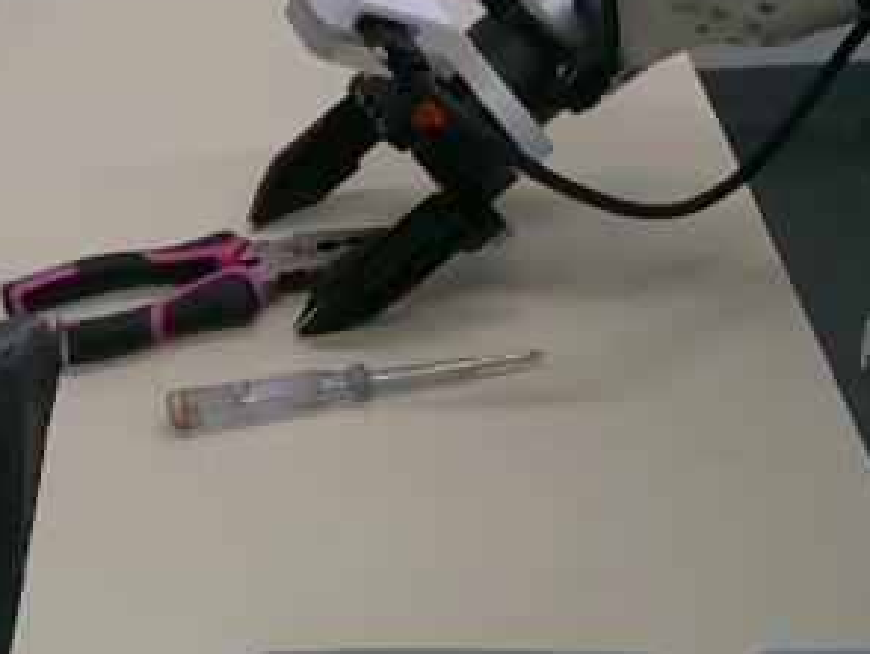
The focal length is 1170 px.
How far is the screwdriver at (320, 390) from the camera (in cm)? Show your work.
Actual size ≈ 13.0 cm
Endpoints: (170, 414), (542, 357)
Size in pixels = √((542 - 170)² + (414 - 357)²) = 376 px
Depth = focal length · actual size / size in pixels = 1170 · 13.0 / 376 = 40.5 cm
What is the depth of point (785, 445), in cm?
37.3
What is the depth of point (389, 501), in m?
0.37
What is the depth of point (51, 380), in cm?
10.0
